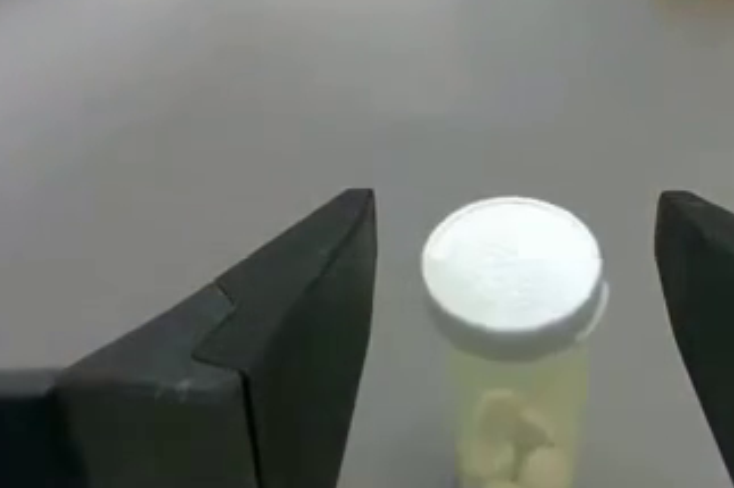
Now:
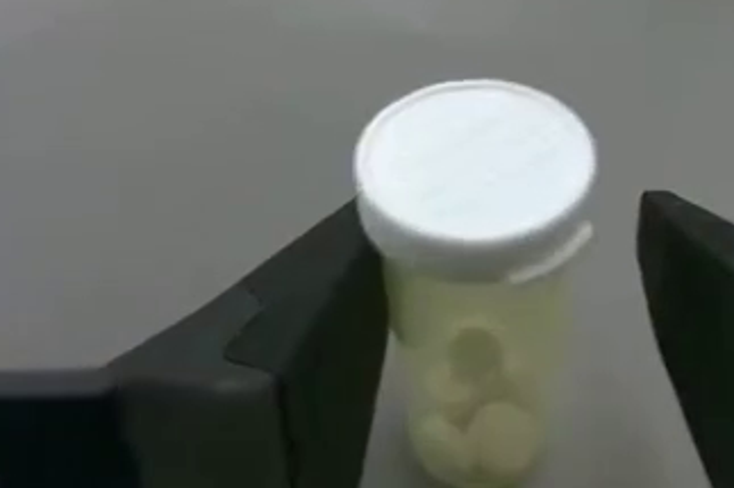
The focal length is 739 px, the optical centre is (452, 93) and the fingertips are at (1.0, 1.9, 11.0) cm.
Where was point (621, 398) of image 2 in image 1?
[649, 446]
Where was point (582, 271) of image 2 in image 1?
[606, 332]
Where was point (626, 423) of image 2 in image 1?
[655, 467]
